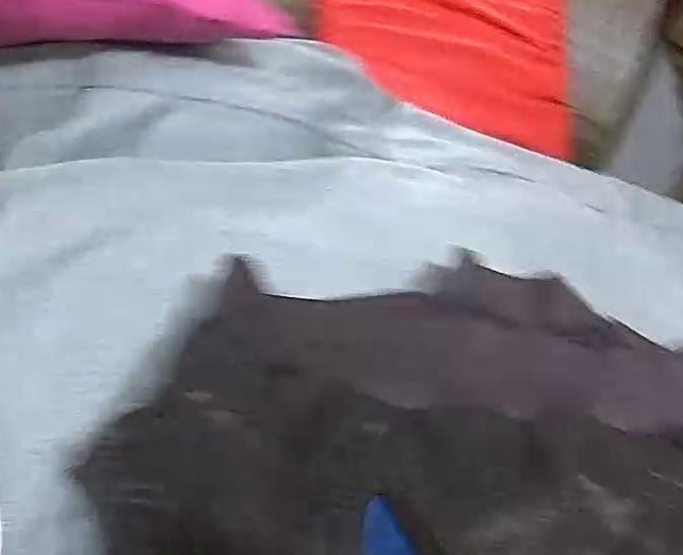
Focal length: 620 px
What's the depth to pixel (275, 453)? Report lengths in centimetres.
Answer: Approximately 23.7 cm.
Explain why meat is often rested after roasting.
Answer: Resting lets the meat hold on to more of its juices when it is cut.
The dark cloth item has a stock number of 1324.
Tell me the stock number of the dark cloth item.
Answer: The stock number of the dark cloth item is 1324.
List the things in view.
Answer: There is a dark purple-grey cloth item, a pale sheet-like surface, a bright pink item, a red-orange item and a blue tip at the bottom edge.
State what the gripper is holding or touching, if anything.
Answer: A blue tip is over the dark cloth, but it's too blurry to tell whether it is touching or holding it.
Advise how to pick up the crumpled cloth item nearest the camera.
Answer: Pinch a raised fold and lift gently.
